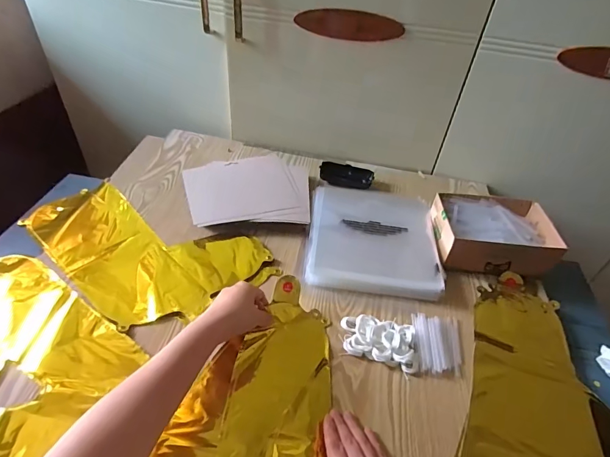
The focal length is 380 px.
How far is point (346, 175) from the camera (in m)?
0.778
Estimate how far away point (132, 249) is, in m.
0.626
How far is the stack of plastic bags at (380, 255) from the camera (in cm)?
66.3
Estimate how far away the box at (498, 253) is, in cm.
65.5
